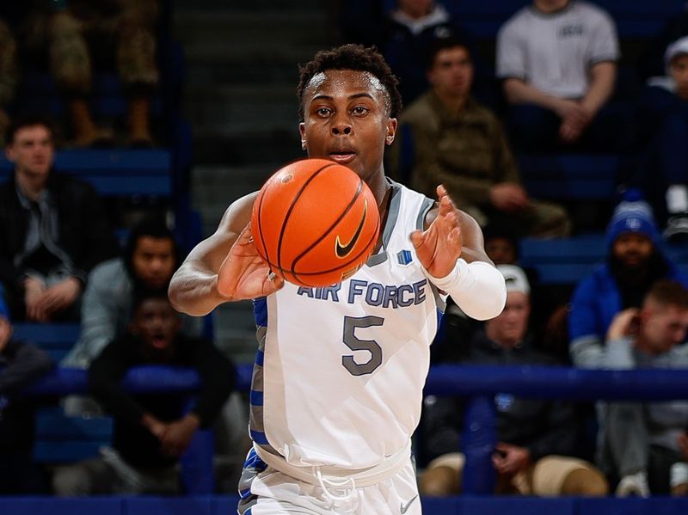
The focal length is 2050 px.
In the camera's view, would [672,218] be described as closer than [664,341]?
No

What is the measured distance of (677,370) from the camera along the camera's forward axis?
895cm

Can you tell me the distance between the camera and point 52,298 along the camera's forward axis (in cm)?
1102

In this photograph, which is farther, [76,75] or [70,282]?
[76,75]

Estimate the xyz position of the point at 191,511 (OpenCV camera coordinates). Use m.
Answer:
(-0.65, 1.09, 8.77)

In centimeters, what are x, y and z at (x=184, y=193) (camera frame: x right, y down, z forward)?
(-105, -42, 1346)

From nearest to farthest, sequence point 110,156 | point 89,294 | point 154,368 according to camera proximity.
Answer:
point 154,368
point 89,294
point 110,156

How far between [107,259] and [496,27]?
4.73 m

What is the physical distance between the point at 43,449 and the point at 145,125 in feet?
10.5

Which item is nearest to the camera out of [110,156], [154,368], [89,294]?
[154,368]

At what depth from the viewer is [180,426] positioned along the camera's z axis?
8.71 meters

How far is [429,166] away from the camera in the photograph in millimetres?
12143

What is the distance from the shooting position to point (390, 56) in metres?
13.2

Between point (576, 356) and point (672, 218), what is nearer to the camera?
point (576, 356)

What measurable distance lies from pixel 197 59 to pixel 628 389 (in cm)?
731

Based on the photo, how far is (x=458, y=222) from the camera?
6.27 meters

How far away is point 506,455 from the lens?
9.08 meters

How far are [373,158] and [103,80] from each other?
321 inches

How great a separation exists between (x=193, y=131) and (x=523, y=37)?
8.92 feet

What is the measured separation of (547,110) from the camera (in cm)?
1317

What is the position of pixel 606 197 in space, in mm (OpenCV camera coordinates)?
(1698, -389, 13260)

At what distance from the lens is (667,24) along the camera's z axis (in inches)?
541

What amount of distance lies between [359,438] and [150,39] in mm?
7610
